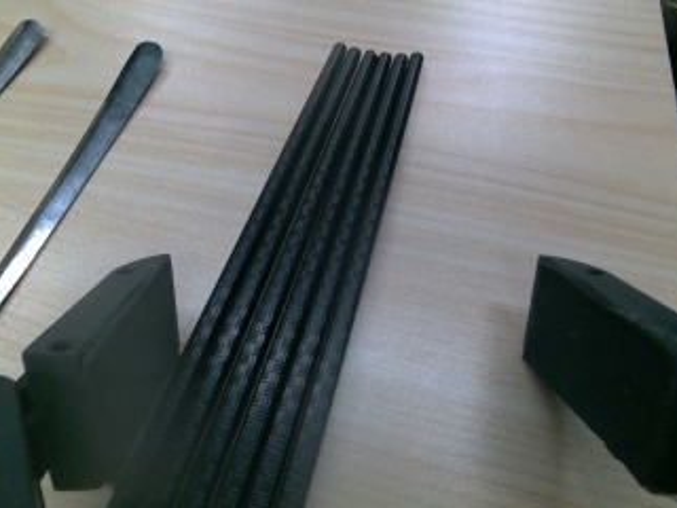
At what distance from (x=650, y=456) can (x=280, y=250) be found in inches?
3.16

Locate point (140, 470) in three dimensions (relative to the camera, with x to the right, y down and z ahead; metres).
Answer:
(-0.039, 0.043, 0.087)

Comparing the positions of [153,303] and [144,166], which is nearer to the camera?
[153,303]

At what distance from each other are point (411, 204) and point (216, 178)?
2.09 inches

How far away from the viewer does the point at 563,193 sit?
12.7cm

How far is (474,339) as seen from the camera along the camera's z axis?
4.17 inches

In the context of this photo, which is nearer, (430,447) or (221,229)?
(430,447)

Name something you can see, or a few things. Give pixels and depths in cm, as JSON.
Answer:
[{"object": "chopsticks", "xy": [307, 286], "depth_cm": 10.8}]

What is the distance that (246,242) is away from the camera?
113 millimetres

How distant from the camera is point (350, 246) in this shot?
11.4 centimetres

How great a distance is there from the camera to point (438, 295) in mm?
111

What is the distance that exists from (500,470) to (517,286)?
0.04m

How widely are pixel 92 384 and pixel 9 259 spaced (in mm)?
72

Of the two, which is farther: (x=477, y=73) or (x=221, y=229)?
(x=477, y=73)

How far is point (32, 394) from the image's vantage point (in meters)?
0.06

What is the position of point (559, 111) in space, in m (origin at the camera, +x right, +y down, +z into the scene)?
(0.067, -0.043, 0.142)

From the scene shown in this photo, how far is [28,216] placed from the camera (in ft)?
0.38

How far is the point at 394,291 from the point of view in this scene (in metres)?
0.11
